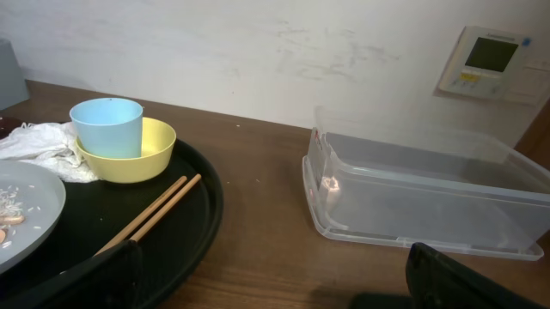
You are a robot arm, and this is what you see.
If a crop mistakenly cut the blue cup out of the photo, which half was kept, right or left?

right

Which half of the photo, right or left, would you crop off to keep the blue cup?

right

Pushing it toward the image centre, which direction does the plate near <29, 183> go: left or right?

right

